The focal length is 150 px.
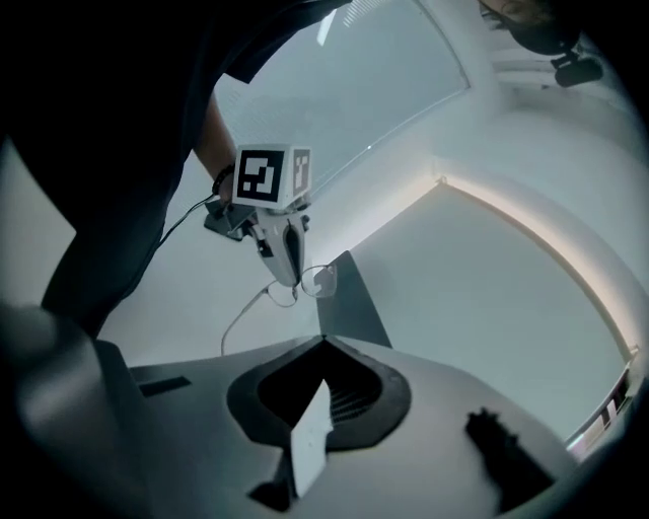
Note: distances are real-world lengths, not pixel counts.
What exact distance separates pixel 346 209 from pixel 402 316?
60.4 centimetres

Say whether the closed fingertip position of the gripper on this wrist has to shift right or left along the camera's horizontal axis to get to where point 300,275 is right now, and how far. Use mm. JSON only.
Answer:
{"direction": "left", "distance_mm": 34}

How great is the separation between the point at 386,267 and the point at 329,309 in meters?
0.341

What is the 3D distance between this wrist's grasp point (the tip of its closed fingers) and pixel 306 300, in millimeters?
546

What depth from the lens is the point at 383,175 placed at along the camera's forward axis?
0.721 metres

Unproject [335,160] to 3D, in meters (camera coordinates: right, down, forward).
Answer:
(0.045, -0.505, 0.699)

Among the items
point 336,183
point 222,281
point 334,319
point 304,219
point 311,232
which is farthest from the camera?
point 311,232

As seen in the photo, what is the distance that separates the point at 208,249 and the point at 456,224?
95.8cm

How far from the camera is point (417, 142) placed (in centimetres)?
61.3

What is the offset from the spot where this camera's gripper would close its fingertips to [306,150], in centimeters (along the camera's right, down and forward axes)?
(-1.5, -17.6, 4.4)

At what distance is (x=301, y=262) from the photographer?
247 mm

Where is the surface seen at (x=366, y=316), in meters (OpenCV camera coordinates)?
(0.130, 0.187, 0.470)

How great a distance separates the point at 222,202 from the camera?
18.4 cm

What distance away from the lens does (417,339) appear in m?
0.454

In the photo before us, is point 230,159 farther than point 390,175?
No

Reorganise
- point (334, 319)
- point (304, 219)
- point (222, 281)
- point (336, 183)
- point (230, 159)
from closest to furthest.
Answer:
1. point (230, 159)
2. point (222, 281)
3. point (334, 319)
4. point (304, 219)
5. point (336, 183)

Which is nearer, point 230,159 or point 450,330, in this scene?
point 230,159

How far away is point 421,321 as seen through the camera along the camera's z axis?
1.565 ft

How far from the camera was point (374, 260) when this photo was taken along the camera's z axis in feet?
2.540

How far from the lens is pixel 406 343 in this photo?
471 millimetres

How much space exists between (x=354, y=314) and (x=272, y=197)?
0.467 m

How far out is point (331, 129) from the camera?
60.9cm

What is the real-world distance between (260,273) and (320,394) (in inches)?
17.68

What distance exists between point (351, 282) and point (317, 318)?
0.208m

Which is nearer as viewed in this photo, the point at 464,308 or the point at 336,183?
the point at 464,308

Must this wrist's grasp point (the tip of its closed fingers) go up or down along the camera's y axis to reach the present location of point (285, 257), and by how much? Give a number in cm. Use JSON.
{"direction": "up", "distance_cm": 5.5}

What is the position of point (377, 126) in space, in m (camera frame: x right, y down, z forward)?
(0.257, -0.667, 0.599)
